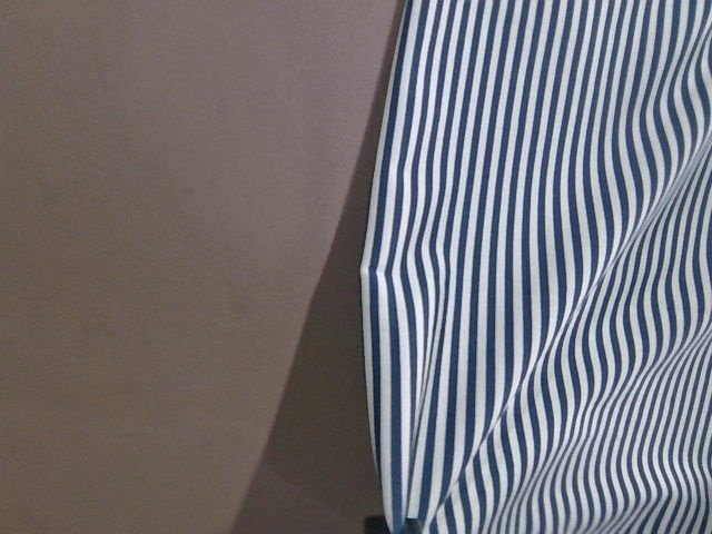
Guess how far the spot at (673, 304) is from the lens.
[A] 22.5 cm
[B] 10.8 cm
A
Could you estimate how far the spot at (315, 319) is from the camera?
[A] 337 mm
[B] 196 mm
B
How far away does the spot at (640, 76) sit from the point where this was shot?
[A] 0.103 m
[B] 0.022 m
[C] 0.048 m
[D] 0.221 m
D
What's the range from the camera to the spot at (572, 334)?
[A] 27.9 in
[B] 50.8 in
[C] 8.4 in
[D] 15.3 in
C
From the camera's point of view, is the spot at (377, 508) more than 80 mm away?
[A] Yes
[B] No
A
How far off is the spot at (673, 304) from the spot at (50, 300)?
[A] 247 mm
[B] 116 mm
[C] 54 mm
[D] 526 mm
A
